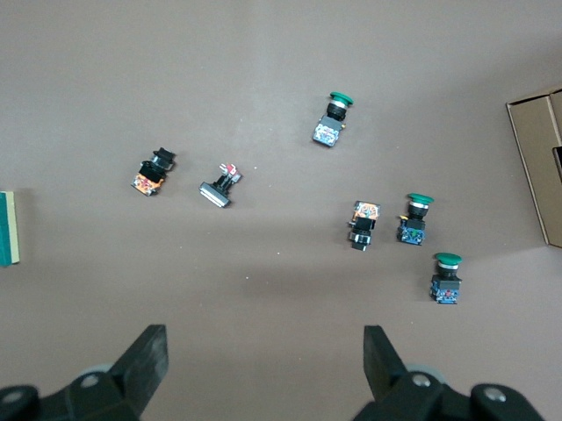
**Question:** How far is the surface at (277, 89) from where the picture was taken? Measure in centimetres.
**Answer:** Seen from the camera, the surface at (277, 89) lies at a depth of 53.6 cm.

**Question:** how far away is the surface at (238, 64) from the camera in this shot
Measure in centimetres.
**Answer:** The surface at (238, 64) sits 53.3 cm from the camera.

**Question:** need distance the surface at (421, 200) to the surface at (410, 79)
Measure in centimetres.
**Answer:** The actual distance between the surface at (421, 200) and the surface at (410, 79) is close to 19.1 cm.

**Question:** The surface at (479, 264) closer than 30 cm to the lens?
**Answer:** no

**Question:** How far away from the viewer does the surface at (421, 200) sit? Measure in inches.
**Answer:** The surface at (421, 200) sits 20.7 in from the camera.

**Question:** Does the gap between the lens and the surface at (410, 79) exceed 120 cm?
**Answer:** no

